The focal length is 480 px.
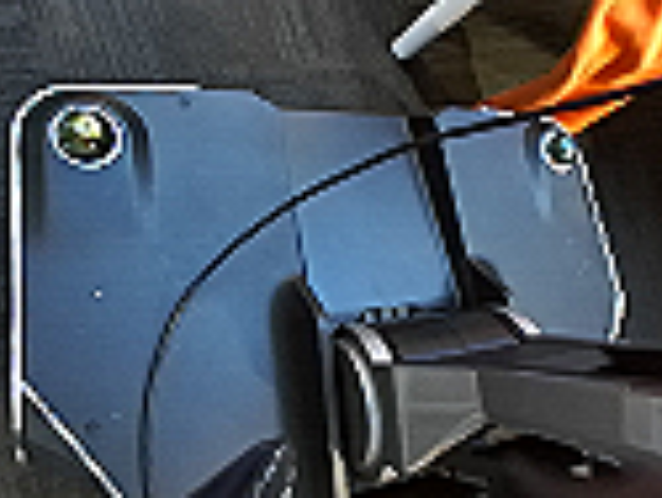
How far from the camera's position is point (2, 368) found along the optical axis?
0.610 metres

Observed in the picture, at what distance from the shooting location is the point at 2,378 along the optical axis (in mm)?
609

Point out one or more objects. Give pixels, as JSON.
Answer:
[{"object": "hanger", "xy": [436, 23]}, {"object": "orange garment", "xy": [654, 45]}]

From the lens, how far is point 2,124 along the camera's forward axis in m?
0.638

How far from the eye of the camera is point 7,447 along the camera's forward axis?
60.8 cm
